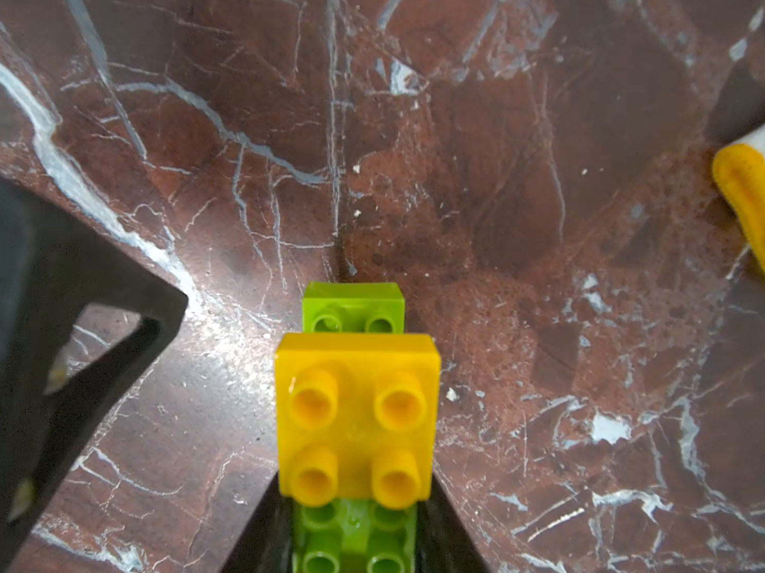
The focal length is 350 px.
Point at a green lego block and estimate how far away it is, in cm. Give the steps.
Position in the image: (343, 307)
Edges: (302, 307), (404, 308)
Size in the image = sqrt((404 - 302)^2 + (308 - 307)^2) = 102 px
True size ≈ 3.1 cm
Distance = focal length * true size / size in the image = 350 * 3.1 / 102 = 10.6 cm
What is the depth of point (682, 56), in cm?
12.6
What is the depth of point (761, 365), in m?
0.16
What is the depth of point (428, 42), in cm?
12.3
